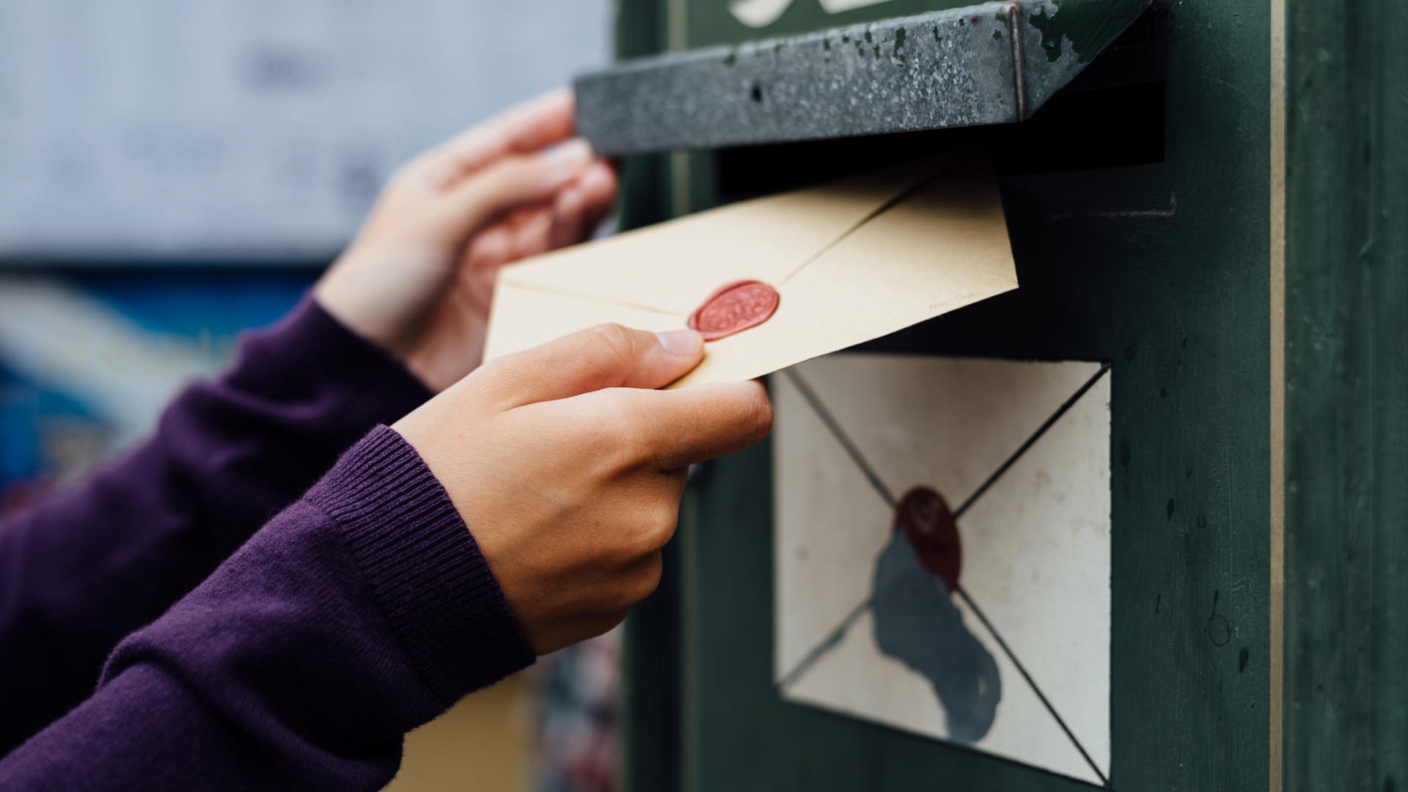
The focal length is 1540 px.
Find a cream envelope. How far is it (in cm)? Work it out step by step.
Location: (790, 251)
Opposite edges: (490, 319), (1005, 234)
Span in the image = √((1005 - 490)² + (319 - 234)²) = 522 px
Real span ≈ 16.5 cm
Distance from the camera = focal length · real span / span in the image = 1540 · 16.5 / 522 = 48.7 cm
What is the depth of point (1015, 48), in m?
0.412
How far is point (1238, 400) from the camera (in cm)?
42.9
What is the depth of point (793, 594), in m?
0.570
